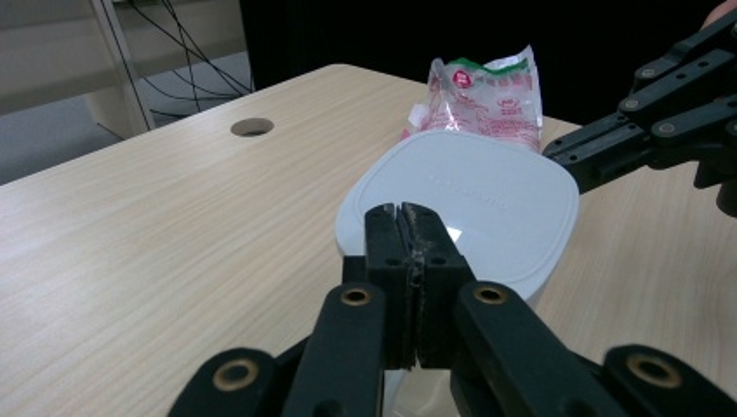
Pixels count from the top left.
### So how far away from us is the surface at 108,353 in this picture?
In this image, the depth of the surface at 108,353 is roughly 0.205 metres.

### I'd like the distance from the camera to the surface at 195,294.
Seen from the camera, the surface at 195,294 lies at a depth of 0.238 metres.

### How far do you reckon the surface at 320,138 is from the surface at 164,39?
Measured point to point, the surface at 320,138 and the surface at 164,39 are 1.328 metres apart.

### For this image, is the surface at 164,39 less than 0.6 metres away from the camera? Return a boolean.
false

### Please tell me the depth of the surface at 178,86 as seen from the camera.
Relative to the camera, the surface at 178,86 sits at a depth of 1.679 metres.

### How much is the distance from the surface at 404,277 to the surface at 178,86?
As the crow flies, the surface at 404,277 to the surface at 178,86 is 1.898 metres.

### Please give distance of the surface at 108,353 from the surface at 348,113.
Straight-line distance, the surface at 108,353 to the surface at 348,113: 0.353 metres.

